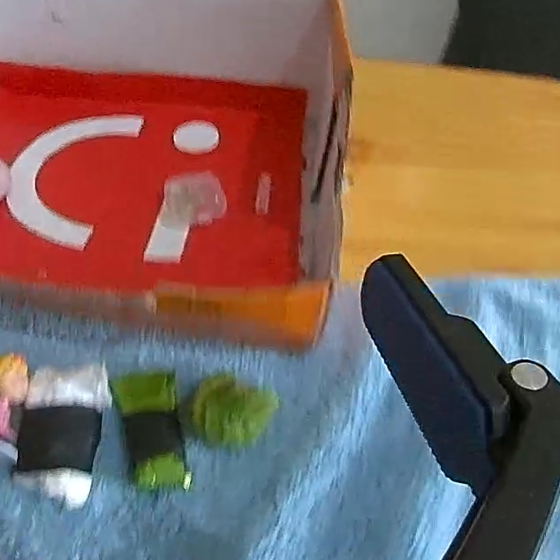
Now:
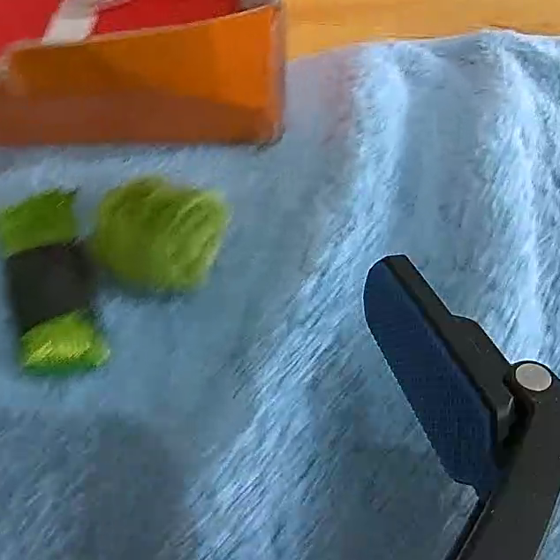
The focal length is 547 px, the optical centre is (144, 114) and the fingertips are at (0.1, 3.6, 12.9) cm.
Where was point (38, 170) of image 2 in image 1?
[143, 351]
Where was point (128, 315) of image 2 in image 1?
[202, 458]
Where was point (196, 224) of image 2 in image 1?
[255, 409]
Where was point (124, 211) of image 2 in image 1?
[212, 399]
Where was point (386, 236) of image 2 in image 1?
[373, 428]
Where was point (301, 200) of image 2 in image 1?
[322, 400]
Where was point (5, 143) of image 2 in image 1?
[117, 323]
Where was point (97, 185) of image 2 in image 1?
[187, 370]
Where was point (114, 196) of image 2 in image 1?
[205, 388]
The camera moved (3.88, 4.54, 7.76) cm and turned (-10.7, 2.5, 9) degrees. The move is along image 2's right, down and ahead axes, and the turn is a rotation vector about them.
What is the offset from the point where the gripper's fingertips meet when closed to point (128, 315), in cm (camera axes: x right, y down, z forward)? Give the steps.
Match in image 1: (202, 458)
Lens distortion: too large to triangulate
Depth by eye: about 14.0 cm
Right of the camera: about -0.4 cm
Down from the camera: about 5.4 cm
From the fingertips = (right, down, depth) - fingertips = (-0.4, 5.4, 14.0) - (0.1, 3.6, 12.9) = (-0.5, 1.8, 1.1) cm
Between the fingers? no
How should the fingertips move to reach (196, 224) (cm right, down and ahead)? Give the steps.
Match in image 1: (255, 409)
Lens distortion: too large to triangulate
Depth by eye: about 14.2 cm
Right of the camera = (x - centre x) * depth / focal length = (196 - 144) * 14.2 / 547 = 1.3 cm
Down from the camera = (y - centre y) * depth / focal length = (224 - 114) * 14.2 / 547 = 2.9 cm
From the fingertips = (right, down, depth) - fingertips = (1.3, 2.9, 14.2) - (0.1, 3.6, 12.9) = (1.2, -0.7, 1.3) cm
Between the fingers? maybe
